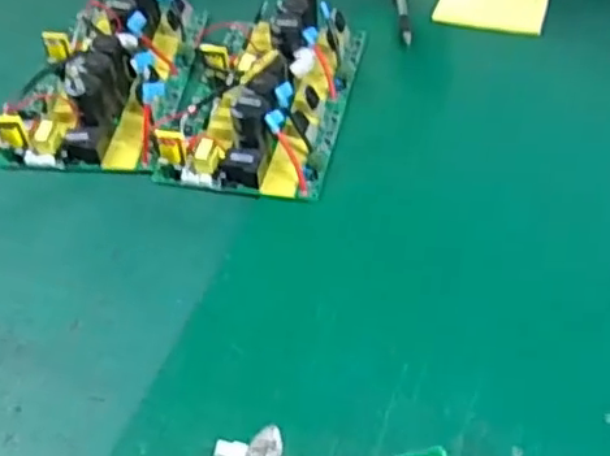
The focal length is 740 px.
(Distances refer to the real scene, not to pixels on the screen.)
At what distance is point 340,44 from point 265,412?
383 millimetres

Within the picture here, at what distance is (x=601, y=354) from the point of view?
48.8cm

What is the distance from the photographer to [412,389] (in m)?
0.465

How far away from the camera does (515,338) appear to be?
49.8 cm

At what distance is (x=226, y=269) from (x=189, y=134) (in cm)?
16.0

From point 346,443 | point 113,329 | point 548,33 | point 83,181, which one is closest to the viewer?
point 346,443

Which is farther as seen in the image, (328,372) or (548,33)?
(548,33)

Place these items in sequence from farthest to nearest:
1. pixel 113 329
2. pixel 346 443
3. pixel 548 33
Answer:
pixel 548 33 > pixel 113 329 > pixel 346 443

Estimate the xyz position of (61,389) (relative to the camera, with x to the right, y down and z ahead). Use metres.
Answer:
(-0.157, 0.104, 0.476)

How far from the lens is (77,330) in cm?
50.7

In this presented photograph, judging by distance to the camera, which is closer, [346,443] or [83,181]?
[346,443]

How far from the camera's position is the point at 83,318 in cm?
51.1

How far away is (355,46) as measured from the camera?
28.36 inches

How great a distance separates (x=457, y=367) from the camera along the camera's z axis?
477 mm

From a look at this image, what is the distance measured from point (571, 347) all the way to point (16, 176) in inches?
17.74

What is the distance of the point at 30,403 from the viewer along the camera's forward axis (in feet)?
1.542

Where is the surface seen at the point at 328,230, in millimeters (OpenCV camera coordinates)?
(18, 2, 566)

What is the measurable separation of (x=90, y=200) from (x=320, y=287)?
0.659 ft

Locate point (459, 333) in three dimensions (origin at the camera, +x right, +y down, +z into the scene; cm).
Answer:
(10.5, 7.1, 49.9)

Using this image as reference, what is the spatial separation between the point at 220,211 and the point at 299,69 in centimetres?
16.8

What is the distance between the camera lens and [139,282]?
524 mm

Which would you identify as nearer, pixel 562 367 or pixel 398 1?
pixel 562 367

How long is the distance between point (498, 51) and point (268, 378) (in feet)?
1.444
